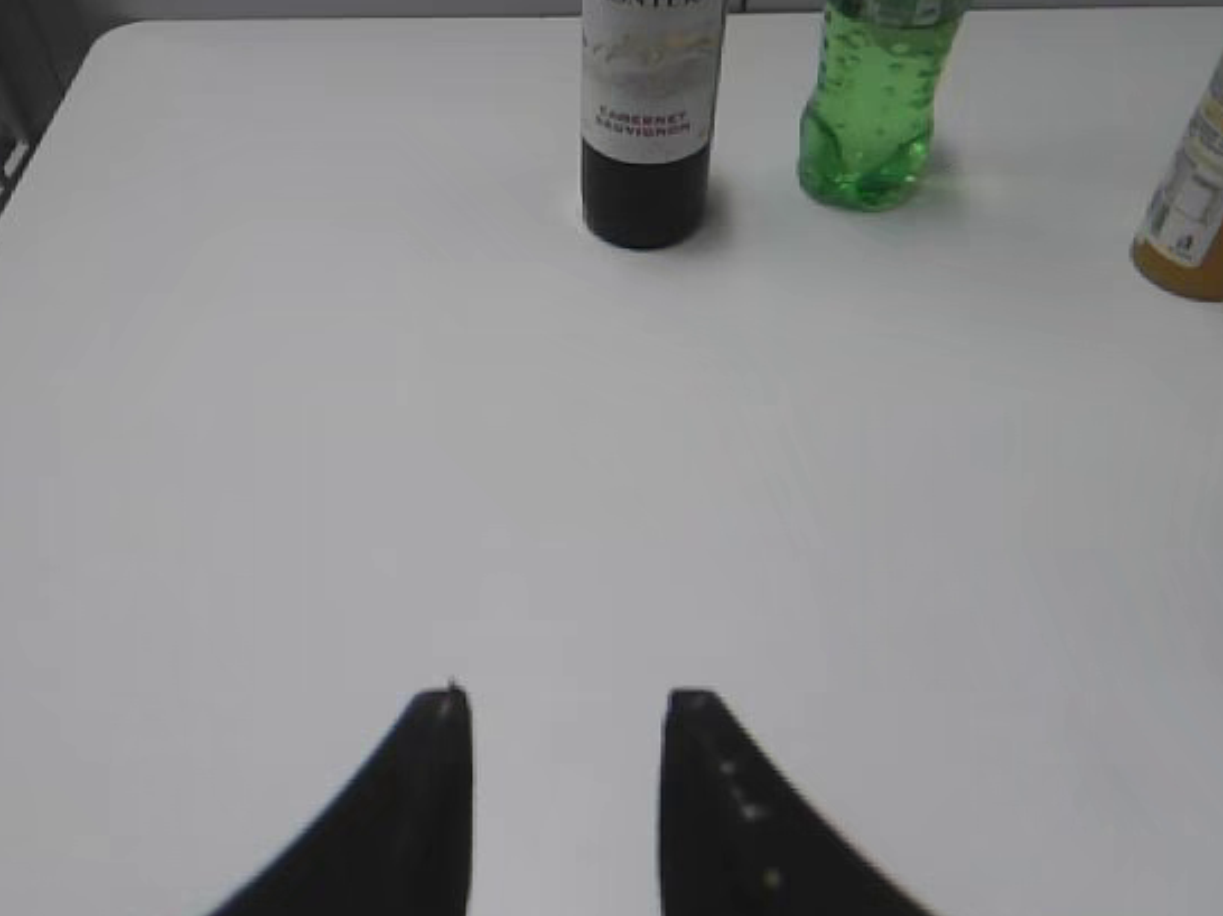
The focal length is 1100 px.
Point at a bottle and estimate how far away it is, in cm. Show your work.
Position in the image: (652, 36)
Edge pixels: (583, 110), (713, 112)
Apparent size = √((713 - 583)² + (112 - 110)²) = 130 px
True size ≈ 6.1 cm
Depth = focal length · true size / apparent size = 1100 · 6.1 / 130 = 51.6 cm
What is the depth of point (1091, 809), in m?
0.36
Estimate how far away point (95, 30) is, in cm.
75.5
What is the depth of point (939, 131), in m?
0.62
